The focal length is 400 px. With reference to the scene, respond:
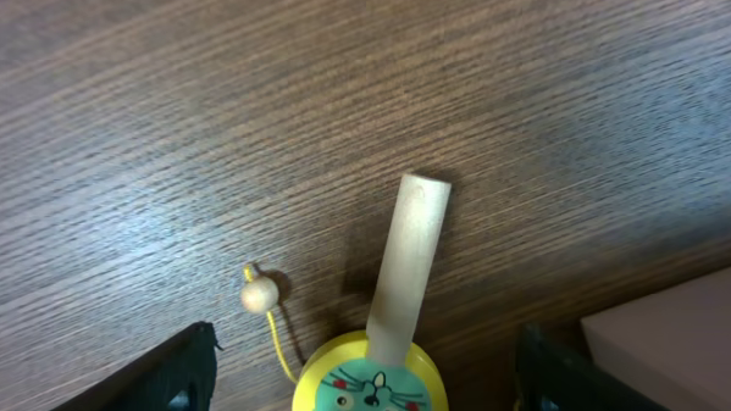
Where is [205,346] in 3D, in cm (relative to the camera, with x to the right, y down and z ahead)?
(-3.6, 3.2, 9.1)

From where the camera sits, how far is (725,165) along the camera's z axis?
0.132 metres

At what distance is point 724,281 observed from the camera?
0.126 metres

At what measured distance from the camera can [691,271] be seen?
5.25 inches

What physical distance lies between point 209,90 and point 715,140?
0.173 m

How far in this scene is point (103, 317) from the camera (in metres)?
0.139

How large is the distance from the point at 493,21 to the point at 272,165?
0.090m

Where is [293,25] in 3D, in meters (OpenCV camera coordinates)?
(-0.024, -0.062, 0.134)

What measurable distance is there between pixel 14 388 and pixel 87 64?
11.8 centimetres

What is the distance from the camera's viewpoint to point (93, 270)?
0.455ft

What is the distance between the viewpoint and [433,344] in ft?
0.448

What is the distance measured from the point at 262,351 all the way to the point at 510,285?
0.089 m

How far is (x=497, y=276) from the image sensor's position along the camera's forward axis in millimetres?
135

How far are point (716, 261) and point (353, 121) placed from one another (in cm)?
13.3

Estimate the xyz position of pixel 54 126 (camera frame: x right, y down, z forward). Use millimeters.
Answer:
(-108, -28, 137)

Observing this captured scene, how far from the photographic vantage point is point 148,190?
13.7 centimetres

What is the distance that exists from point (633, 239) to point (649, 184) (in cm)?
1.9

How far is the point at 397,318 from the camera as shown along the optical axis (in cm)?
12.2
